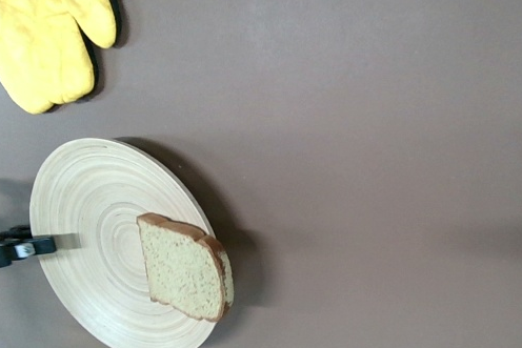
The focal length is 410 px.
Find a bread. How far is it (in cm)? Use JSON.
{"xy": [189, 275], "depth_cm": 45.9}
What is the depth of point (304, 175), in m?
0.416
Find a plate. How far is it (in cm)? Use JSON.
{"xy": [96, 183], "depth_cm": 49.9}
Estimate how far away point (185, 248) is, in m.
0.445
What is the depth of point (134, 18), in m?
0.426
